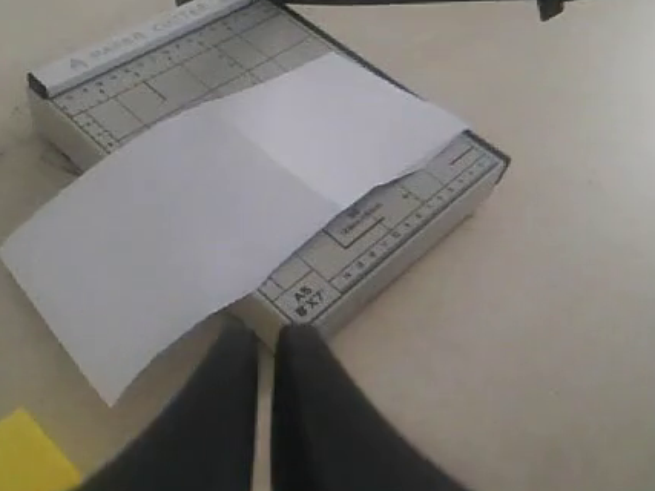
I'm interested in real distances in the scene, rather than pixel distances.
Operator: how far apart pixel <118, 91> and pixel <322, 390>
No need to be exact. Spell it out.
Robot: Thirty-seven centimetres
Operator: Determine whether pixel <600, 25> or pixel <391, 441> is closer to the camera.
Robot: Pixel <391, 441>
Operator: Is pixel <595, 407> nearer to the camera than pixel <322, 390>, or the other way round?
Robot: Pixel <322, 390>
